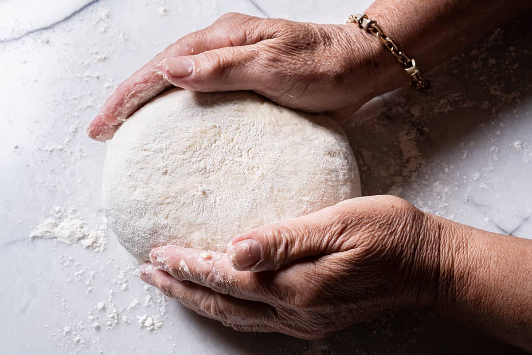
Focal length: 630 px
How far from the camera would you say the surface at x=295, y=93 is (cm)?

~37.5 cm

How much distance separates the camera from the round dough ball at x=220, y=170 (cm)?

~36.2 cm

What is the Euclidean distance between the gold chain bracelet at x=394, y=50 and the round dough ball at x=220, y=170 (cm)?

~13.7 cm

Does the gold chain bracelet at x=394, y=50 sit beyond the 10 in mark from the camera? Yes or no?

yes

